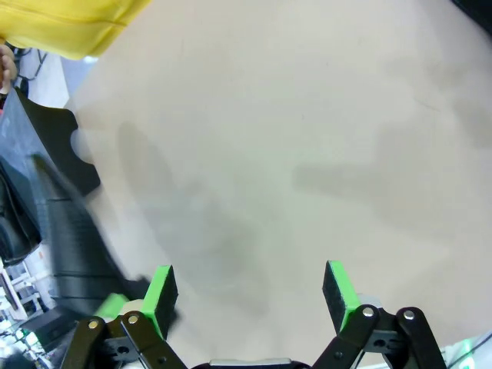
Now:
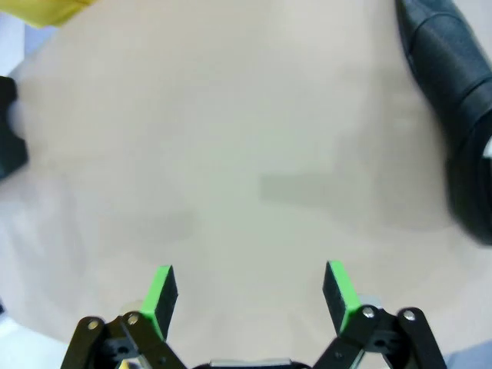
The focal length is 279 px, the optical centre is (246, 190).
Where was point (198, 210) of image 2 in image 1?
[289, 178]
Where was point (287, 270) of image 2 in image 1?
[394, 222]
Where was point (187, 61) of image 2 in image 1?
[242, 38]
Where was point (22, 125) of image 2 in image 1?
[88, 150]
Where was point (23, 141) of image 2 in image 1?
[92, 165]
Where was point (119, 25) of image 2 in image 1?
[165, 28]
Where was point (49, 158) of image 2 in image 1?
[122, 173]
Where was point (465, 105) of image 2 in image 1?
out of view
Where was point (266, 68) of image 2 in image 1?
[319, 22]
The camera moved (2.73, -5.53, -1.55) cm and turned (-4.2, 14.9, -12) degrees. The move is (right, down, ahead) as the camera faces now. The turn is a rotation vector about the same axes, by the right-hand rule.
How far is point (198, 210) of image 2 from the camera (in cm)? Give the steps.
Same point in image 1: (289, 178)
Lens distortion: small
Corrected for the turn = (289, 178) rotated by (4.2, -14.9, 12) degrees = (220, 159)
Parallax in y = 159 - 210 = -51 px
Pixels from centre = 159 - 190 = -31 px
Depth = (focal length * move down - pixels from centre * move ahead) / parallax = (279 * (-5.53) - (-31) * (-1.55)) / (-51) = (-1542.87 - 48.05) / (-51) = -1590.92 / (-51) = 31.2 cm
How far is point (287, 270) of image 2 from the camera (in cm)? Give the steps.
Same point in image 1: (394, 222)
Lens distortion: too large to triangulate
Depth: about 31.0 cm
